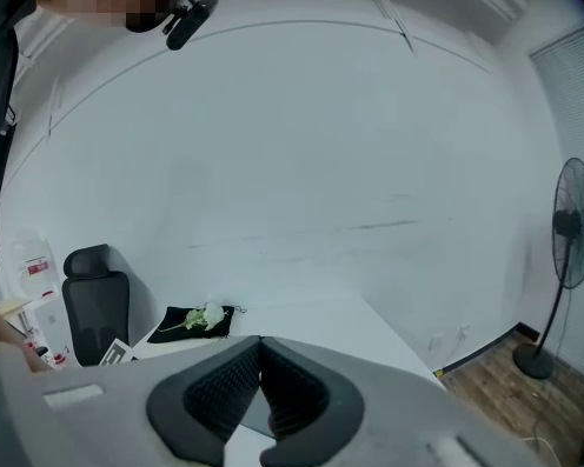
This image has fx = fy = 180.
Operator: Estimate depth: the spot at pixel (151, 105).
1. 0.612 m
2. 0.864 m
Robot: 1
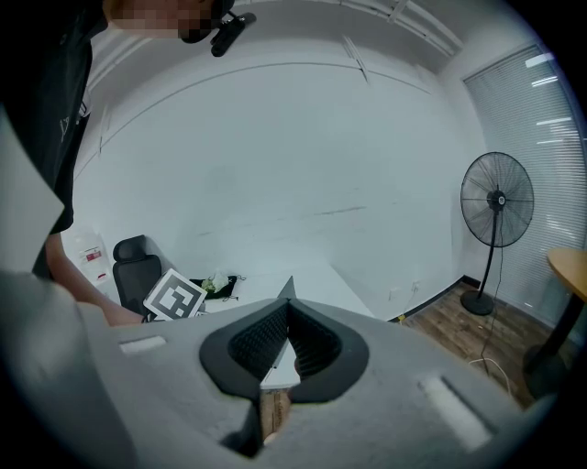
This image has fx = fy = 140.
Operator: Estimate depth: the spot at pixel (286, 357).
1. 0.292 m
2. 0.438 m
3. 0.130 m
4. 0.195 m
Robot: 1
